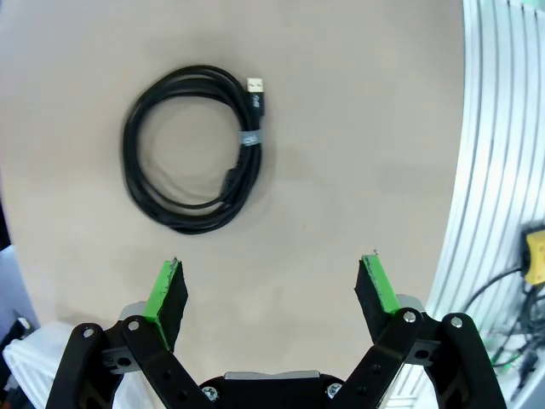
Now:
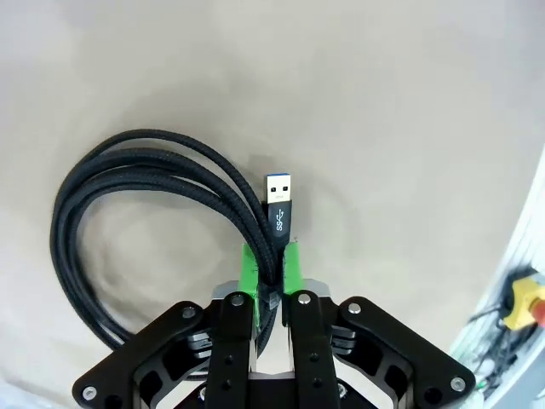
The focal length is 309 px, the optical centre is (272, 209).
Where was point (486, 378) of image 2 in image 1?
[518, 350]
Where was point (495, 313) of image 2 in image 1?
[518, 276]
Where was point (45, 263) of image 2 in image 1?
[109, 160]
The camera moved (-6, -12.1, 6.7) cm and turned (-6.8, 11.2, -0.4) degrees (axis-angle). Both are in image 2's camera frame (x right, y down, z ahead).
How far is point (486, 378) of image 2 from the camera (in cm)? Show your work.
In image 1: (518, 350)
Lens distortion: too large to triangulate
Estimated depth ≈ 43.9 cm
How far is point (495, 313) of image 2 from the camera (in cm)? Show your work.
In image 1: (518, 276)
Lens distortion: too large to triangulate
Estimated depth ≈ 43.2 cm
